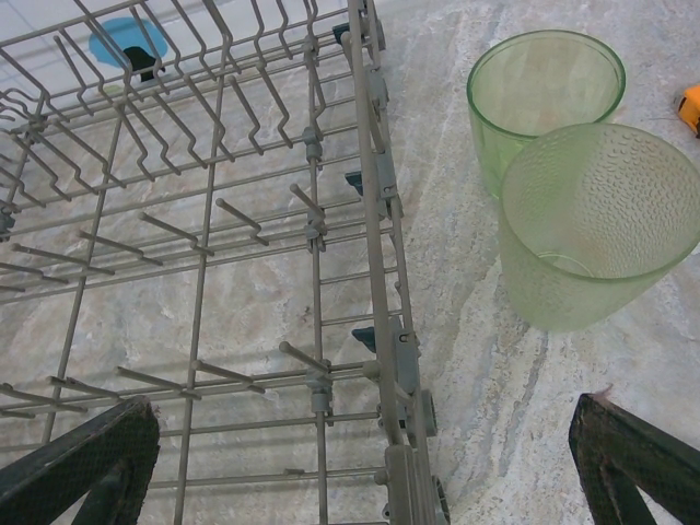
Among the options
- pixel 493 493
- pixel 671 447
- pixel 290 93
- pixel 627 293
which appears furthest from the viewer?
pixel 290 93

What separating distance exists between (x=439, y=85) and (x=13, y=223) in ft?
1.36

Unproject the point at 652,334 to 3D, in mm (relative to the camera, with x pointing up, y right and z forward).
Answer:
(-43, 179, 254)

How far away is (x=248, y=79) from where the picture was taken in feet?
1.42

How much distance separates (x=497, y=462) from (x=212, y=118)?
0.39 meters

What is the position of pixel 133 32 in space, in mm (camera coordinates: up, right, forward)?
(260, -248, 477)

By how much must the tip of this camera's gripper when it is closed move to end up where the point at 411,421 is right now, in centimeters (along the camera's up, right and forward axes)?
(-3.5, 2.3, 9.3)

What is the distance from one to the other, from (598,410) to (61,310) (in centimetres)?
42.6

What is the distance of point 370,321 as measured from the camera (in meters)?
0.30

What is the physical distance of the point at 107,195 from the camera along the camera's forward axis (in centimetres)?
42.6

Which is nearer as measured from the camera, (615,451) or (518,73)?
(615,451)

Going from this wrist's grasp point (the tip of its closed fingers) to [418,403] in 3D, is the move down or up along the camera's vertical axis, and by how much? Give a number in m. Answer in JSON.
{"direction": "down", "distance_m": 0.031}

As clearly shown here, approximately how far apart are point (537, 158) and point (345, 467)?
0.687 feet

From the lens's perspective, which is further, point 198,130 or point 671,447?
point 198,130

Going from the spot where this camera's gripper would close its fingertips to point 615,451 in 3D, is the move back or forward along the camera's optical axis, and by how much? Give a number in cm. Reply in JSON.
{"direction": "back", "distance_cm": 1.7}

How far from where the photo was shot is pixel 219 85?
16.96 inches

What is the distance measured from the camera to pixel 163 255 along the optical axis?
1.227 feet

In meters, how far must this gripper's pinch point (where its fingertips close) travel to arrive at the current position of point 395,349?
0.11

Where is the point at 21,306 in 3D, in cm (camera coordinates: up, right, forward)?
(-4.0, -30.8, 39.1)

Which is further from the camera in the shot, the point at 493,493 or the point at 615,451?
the point at 493,493

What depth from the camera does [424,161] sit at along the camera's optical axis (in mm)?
347

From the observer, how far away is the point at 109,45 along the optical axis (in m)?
0.48

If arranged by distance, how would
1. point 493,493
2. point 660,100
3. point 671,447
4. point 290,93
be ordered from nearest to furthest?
1. point 671,447
2. point 493,493
3. point 660,100
4. point 290,93

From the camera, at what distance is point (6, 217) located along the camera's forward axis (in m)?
0.39

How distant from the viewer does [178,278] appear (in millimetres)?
359

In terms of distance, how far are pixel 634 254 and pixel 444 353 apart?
124mm

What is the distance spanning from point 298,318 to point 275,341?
0.02 m
